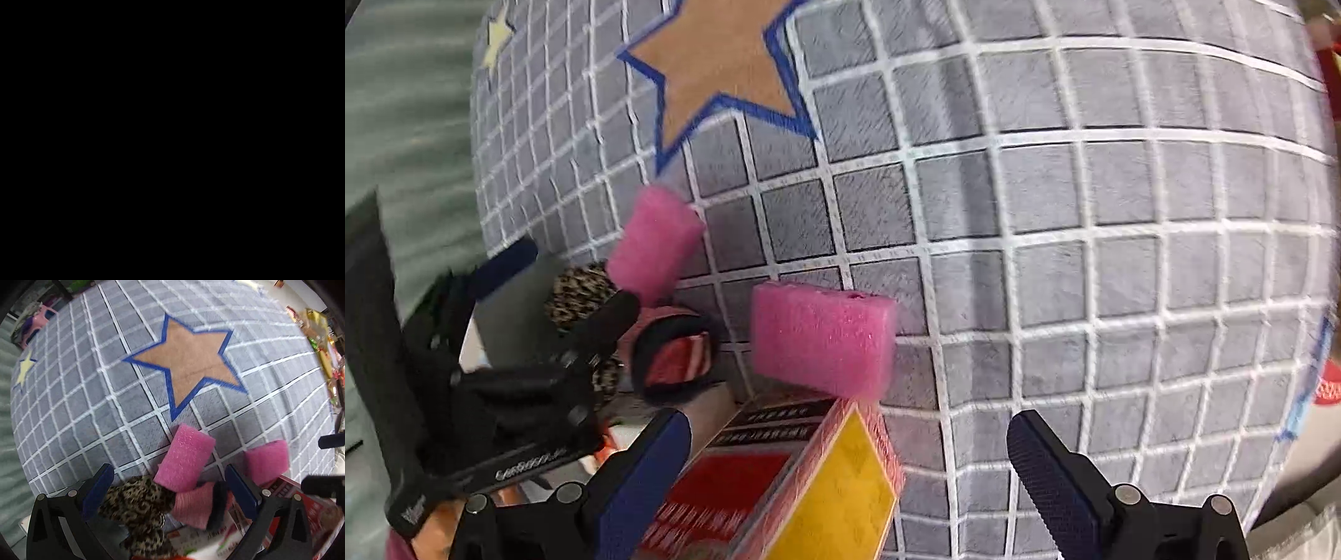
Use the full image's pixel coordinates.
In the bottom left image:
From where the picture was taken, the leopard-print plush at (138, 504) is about 12.2 centimeters away.
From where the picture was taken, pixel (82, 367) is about 15.3 centimeters away.
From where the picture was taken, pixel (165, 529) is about 14.9 centimeters away.
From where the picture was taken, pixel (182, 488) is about 12.7 centimeters away.
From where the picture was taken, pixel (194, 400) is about 14.8 centimeters away.
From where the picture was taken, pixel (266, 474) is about 12.4 centimeters away.
